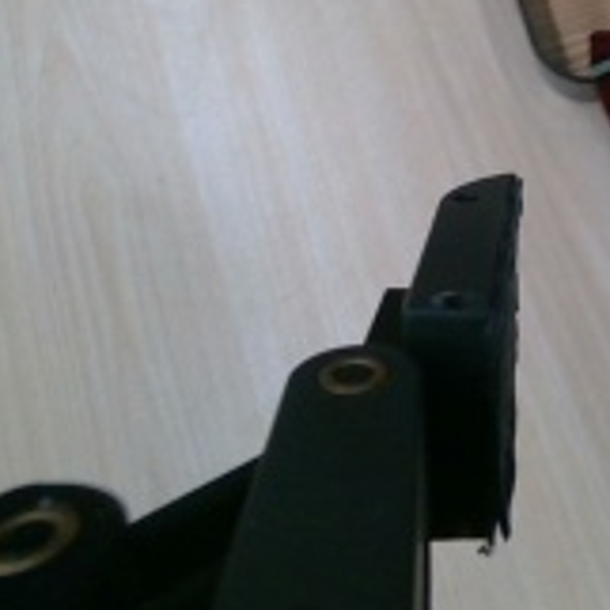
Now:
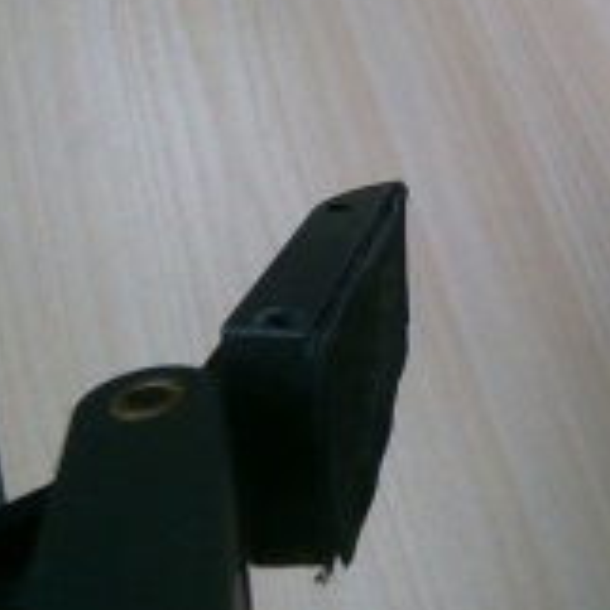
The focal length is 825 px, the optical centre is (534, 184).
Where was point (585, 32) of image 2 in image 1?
[380, 239]
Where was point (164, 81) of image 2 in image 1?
[68, 255]
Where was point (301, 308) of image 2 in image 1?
on the gripper
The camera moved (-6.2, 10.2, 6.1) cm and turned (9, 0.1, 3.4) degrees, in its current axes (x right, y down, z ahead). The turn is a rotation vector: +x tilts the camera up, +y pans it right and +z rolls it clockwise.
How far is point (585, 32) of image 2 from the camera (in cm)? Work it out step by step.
Same point in image 1: (380, 239)
Lens distortion: small
With the camera's turn undone = (380, 239) rotated by (-9, -0.1, -3.4) degrees = (382, 381)
Parallax in y = 381 − 32 = 349 px
Pixels from centre = 381 − 184 = 197 px
Depth = (focal length × move down − pixels from centre × move ahead) ÷ parallax = (825 × 10.2 − 197 × 6.1) ÷ 349 = (8415 − 1201.7) ÷ 349 = 7213.3 ÷ 349 = 20.7 cm
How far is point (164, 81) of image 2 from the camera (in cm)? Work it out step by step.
Same point in image 1: (68, 255)
Lens distortion: small
With the camera's turn undone = (68, 255) rotated by (-9, -0.1, -3.4) degrees = (62, 417)
Parallax in y = 417 − 81 = 336 px
Pixels from centre = 417 − 184 = 233 px
Depth = (focal length × move down − pixels from centre × move ahead) ÷ parallax = (825 × 10.2 − 233 × 6.1) ÷ 336 = (8415 − 1421.3) ÷ 336 = 6993.7 ÷ 336 = 20.8 cm
